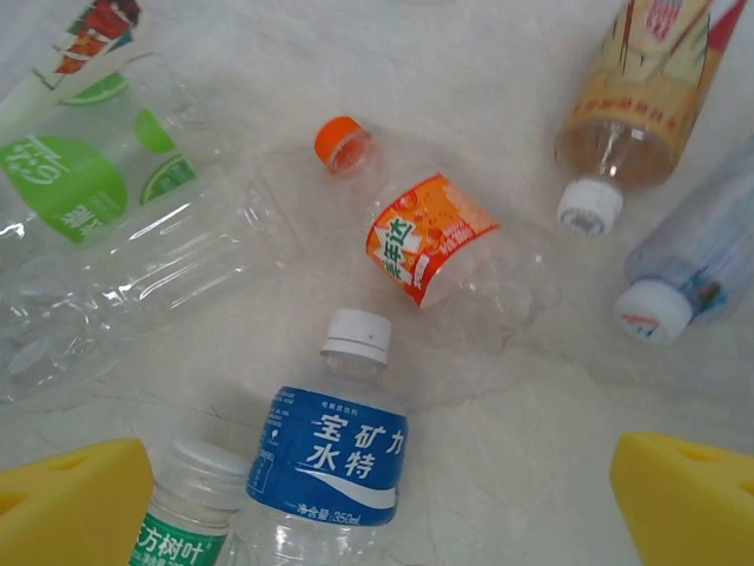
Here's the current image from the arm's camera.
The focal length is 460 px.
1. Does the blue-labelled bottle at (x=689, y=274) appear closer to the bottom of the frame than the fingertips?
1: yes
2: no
2
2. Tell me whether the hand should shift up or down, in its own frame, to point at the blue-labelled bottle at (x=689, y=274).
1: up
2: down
2
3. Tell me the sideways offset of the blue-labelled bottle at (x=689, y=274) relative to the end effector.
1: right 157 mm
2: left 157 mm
1
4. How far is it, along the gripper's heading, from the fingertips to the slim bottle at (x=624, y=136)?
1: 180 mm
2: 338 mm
1
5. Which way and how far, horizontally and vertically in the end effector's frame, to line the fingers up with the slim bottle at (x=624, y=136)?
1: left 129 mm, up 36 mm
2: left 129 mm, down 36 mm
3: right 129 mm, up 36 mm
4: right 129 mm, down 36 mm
3
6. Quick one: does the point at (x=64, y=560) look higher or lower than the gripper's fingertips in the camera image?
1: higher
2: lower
2
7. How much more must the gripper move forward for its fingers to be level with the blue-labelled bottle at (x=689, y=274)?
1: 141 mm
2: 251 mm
1
